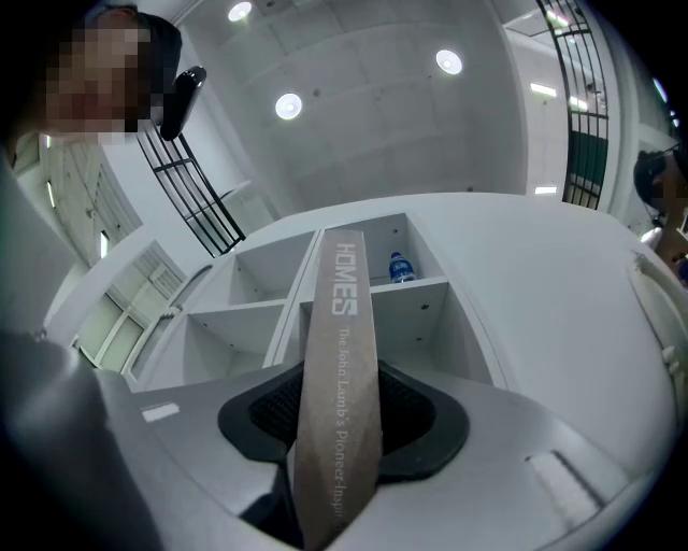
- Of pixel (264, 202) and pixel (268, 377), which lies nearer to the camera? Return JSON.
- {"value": "pixel (268, 377)"}
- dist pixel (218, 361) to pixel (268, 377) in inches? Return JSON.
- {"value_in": 23.9}
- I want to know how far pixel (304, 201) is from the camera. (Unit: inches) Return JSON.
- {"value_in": 164.3}
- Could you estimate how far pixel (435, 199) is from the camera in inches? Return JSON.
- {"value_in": 44.9}
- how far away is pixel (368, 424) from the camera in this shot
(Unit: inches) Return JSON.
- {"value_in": 2.8}
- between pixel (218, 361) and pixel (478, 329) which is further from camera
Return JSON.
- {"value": "pixel (218, 361)"}
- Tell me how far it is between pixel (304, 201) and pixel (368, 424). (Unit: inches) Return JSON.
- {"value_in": 187.4}
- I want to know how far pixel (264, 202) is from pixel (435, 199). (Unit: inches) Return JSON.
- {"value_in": 141.4}
